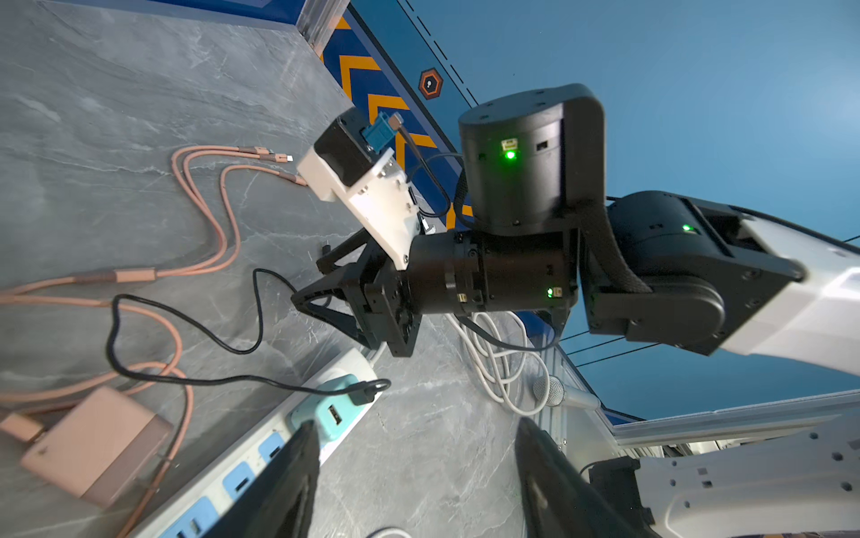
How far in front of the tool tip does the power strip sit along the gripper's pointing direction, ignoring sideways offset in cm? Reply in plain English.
Approximately 3 cm.
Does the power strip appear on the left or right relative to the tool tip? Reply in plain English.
Easy: left.
